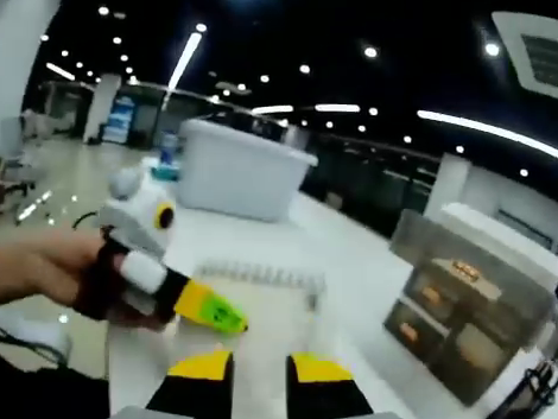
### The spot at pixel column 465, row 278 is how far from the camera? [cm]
About 20.8 cm

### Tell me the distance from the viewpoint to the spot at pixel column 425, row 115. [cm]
About 349.5 cm

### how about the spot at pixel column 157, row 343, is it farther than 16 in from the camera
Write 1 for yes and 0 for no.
0

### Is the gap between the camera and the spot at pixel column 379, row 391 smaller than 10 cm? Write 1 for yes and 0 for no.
0

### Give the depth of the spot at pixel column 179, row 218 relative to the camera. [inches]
About 23.0 in

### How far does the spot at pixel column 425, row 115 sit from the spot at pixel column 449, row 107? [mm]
About 513 mm

